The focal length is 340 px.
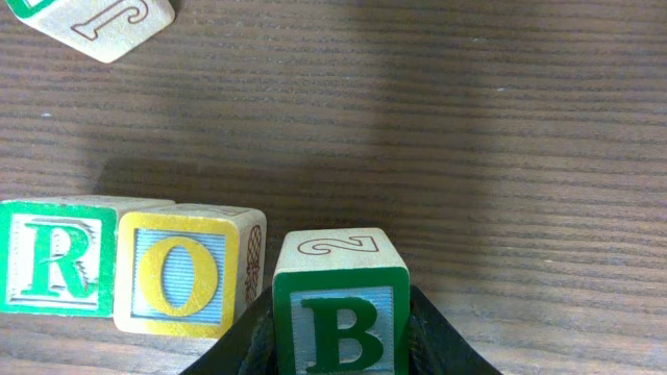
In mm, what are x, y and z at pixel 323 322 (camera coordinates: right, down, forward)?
(-3, 30, 74)

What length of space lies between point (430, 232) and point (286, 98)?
65mm

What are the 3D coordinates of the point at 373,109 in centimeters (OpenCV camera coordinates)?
(1.2, -2.5, 11.0)

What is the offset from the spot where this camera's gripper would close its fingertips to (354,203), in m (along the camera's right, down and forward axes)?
(0.007, -0.029, 0.016)

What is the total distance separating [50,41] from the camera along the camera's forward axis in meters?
0.11

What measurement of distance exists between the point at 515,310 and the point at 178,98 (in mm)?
131

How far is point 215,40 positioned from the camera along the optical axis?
0.11 metres

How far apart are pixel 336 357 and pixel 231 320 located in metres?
0.03

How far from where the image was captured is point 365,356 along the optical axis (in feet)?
0.25

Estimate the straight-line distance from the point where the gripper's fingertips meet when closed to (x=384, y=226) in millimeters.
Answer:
31

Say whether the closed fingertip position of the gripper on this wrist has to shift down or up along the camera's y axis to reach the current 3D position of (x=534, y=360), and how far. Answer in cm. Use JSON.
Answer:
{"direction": "down", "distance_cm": 2.4}

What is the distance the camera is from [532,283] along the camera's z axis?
110mm

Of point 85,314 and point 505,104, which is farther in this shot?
point 505,104

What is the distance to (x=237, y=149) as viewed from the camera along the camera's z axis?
111mm

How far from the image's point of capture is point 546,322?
111 mm

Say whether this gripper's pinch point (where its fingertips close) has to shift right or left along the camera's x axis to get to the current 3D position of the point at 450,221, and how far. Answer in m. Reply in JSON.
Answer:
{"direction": "right", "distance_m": 0.038}

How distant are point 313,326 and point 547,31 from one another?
115 millimetres

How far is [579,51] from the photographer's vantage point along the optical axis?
0.357 feet

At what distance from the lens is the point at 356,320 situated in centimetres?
7.5

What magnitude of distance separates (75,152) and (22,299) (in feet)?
0.17

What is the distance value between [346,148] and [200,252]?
2.14 inches

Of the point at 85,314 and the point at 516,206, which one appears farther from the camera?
the point at 516,206

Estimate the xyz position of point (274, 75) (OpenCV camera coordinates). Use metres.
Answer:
(-0.020, -0.037, 0.110)

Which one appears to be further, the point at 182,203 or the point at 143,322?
the point at 182,203

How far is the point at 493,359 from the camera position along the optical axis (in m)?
0.11
